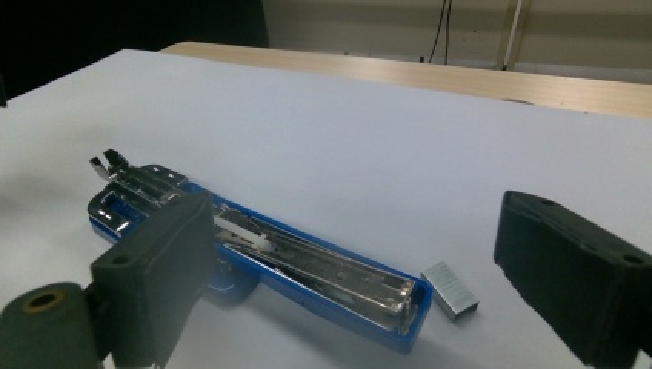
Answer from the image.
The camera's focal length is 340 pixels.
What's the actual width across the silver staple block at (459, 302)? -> 0.5 inches
